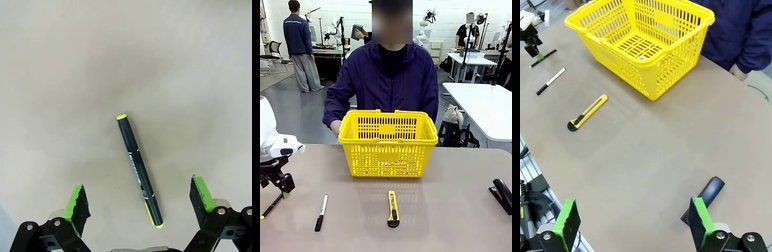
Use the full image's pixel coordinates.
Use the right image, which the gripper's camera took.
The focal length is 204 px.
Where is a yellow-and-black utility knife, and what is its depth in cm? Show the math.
Location: (588, 112)
Endpoints: (568, 129), (608, 97)
Size in pixels = √((608 - 568)² + (129 - 97)²) = 51 px
True size ≈ 14.4 cm
Distance from the camera = focal length · true size / size in pixels = 204 · 14.4 / 51 = 57.6 cm
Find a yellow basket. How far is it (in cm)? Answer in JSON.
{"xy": [642, 39], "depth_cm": 65.8}
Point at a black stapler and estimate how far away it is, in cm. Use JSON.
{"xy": [712, 189], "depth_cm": 37.9}
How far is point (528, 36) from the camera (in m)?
0.58
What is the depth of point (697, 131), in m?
0.49
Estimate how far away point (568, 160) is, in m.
0.53
